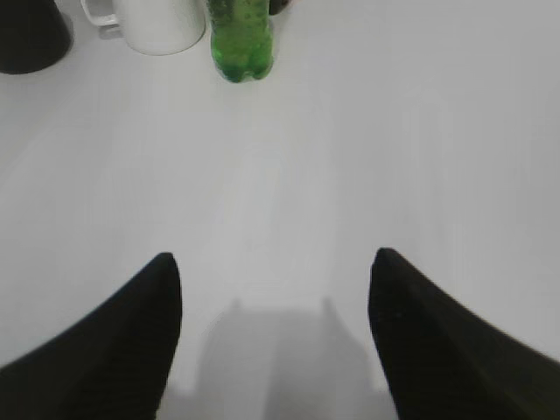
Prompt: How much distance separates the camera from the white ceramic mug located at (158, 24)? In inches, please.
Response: Its depth is about 16 inches.

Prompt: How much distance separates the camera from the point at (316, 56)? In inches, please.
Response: Its depth is about 17 inches.

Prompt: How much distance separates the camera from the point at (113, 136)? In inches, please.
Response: Its depth is about 14 inches.

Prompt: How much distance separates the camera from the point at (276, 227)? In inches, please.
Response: Its depth is about 12 inches.

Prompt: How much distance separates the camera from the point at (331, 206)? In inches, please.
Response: Its depth is about 12 inches.

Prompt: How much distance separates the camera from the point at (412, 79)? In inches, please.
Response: Its depth is about 16 inches.

